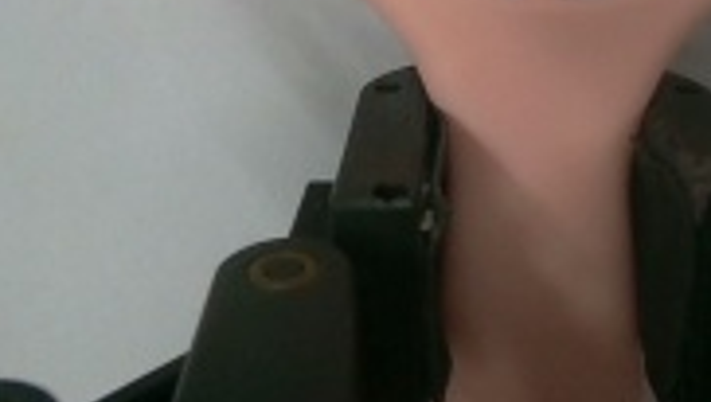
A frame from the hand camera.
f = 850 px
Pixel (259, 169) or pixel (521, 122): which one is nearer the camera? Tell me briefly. Pixel (521, 122) is in front.
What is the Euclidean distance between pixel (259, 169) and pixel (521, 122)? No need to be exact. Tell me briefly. Best guess: 0.05 m.
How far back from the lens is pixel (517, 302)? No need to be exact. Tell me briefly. Its depth is about 0.08 m.
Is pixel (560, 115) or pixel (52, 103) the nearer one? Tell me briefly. The nearer one is pixel (560, 115).
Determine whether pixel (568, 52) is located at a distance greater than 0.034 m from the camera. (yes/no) Yes
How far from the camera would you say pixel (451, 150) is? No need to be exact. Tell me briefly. About 0.08 m from the camera.
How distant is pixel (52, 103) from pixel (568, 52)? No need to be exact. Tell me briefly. I'd say 0.07 m.
